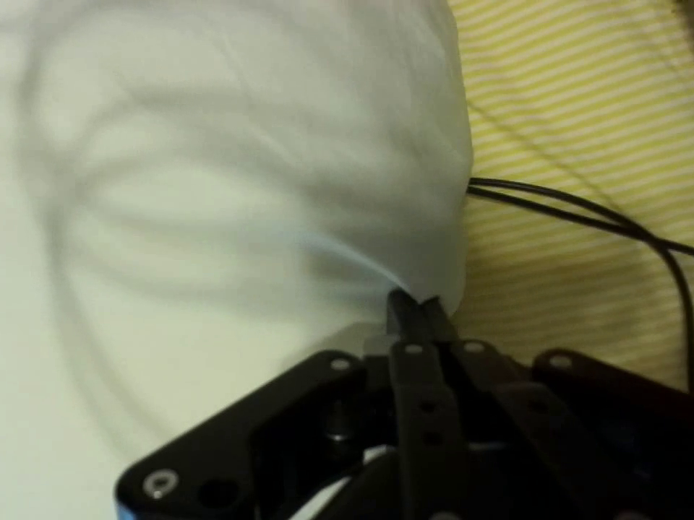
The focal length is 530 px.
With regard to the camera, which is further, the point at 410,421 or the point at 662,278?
the point at 662,278

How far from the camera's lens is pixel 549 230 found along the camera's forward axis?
13.30 inches

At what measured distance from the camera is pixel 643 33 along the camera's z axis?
12.51 inches

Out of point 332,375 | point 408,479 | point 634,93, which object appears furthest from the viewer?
point 634,93

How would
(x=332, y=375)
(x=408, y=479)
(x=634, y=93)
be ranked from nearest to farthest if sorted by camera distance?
(x=408, y=479)
(x=332, y=375)
(x=634, y=93)

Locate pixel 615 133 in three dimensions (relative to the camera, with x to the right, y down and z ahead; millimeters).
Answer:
(159, -75, 325)

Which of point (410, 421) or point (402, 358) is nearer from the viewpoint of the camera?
point (410, 421)

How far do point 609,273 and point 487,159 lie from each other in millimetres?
101

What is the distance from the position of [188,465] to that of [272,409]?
0.02m

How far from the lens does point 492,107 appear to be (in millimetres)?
343

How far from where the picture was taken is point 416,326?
0.469 ft

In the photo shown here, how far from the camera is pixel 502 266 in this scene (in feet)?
1.13

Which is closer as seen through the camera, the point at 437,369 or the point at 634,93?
the point at 437,369

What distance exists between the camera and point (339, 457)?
4.81 inches

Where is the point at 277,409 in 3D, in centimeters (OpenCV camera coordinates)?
(-1.4, 2.9, 10.3)

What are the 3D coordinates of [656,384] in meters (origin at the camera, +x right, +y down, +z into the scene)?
(0.065, 0.026, 0.115)

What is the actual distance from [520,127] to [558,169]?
0.04 meters

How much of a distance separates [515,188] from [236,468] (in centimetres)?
28.7

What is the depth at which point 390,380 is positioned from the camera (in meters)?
0.12

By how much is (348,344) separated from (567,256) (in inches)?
7.83

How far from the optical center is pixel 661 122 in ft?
1.04

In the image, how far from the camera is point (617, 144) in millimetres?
325

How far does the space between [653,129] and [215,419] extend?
0.32 meters
